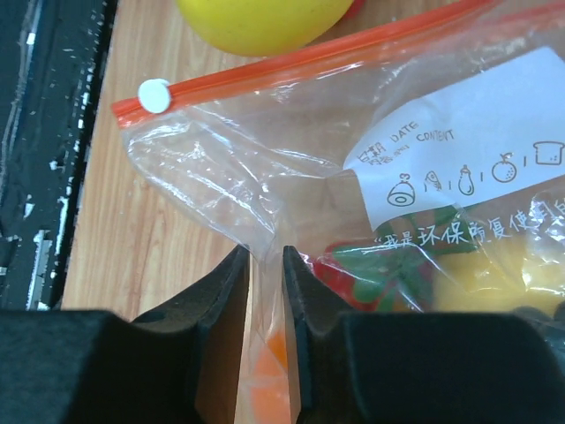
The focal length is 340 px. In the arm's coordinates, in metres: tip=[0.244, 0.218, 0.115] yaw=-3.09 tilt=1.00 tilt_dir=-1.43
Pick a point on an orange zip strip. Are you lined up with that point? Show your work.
Orange zip strip: at (309, 62)
Spot straight below the gripper: (290, 254)
Offset right in the image ≈ 0.018 m
Offset up in the image ≈ 0.103 m
Image right, in the arm's axes = (cos(yaw), sin(yaw)) = (cos(-3.09), sin(-3.09)) = (-0.999, -0.052)
Image up, in the arm's axes = (-sin(yaw), cos(yaw)) = (0.052, -0.999)
Move = offset right × image right + offset up × image up = 0.018 × (-0.999, -0.052) + 0.103 × (0.052, -0.999) = (-0.013, -0.104) m
Goal = tip + move = (0.244, 0.218) + (-0.013, -0.104) = (0.231, 0.114) m
Length of the move = √((-0.013)² + (-0.104)²) = 0.105 m
Lined up (within 0.02 m)? 0.105 ≥ 0.02, so no
